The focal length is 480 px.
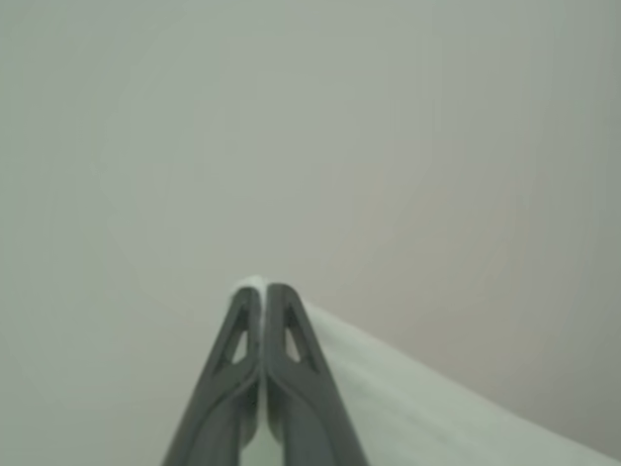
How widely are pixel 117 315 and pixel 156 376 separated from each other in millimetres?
60

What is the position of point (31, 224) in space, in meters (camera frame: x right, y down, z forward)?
(-0.206, -0.008, 0.336)

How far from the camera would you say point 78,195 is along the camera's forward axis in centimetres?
34.9

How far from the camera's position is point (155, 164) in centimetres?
37.1

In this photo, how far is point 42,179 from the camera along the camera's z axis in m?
0.338

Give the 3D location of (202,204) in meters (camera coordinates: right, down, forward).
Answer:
(-0.087, -0.023, 0.386)

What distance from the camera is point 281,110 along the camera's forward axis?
16.02 inches

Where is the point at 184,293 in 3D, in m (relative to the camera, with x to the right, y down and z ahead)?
(-0.102, 0.049, 0.380)

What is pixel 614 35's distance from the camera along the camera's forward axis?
1.697ft

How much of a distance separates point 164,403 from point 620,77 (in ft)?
1.780

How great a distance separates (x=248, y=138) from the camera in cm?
39.8

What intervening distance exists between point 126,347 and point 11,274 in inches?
4.00

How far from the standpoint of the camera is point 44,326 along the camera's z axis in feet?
1.109

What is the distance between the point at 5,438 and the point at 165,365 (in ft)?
0.437

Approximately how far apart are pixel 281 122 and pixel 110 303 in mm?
203

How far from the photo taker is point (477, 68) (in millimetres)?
473

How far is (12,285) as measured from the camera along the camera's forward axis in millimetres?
331

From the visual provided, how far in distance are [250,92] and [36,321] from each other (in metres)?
0.246
